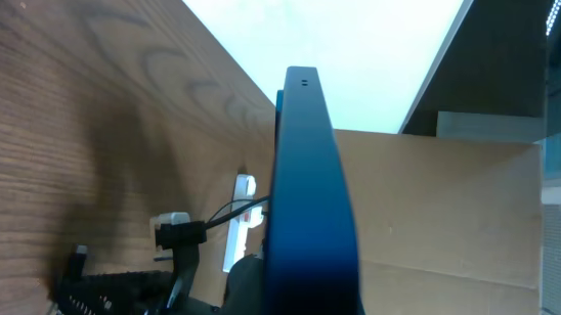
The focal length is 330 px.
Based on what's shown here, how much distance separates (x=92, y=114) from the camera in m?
0.328

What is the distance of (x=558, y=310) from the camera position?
2.688 m

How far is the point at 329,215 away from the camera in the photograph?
0.063 metres

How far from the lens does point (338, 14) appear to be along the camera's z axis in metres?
0.430

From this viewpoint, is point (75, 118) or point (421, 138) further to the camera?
point (421, 138)

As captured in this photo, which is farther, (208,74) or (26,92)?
(208,74)

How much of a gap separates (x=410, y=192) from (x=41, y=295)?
920 mm

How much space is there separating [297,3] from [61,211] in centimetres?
34.6

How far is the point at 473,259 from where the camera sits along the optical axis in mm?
931

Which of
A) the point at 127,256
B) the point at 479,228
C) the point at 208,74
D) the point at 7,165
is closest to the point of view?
the point at 7,165

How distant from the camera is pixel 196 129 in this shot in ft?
1.716

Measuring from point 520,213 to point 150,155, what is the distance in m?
0.993

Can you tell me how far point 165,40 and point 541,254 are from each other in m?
1.072

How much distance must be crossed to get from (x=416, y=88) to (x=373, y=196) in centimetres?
45.0

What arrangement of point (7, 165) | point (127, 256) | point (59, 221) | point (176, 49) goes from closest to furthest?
point (7, 165) < point (59, 221) < point (127, 256) < point (176, 49)

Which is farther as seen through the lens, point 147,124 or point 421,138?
point 421,138

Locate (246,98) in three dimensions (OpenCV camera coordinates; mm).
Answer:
(-73, -127, 719)

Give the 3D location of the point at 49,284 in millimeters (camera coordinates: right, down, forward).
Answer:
(-206, 114, 306)

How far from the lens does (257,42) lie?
54.7 centimetres

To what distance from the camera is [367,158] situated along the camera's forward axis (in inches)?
41.06

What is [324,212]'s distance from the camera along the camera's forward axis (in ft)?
0.209

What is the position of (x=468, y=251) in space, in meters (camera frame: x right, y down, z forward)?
(0.542, 0.270, 0.937)

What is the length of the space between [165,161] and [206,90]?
0.147 metres
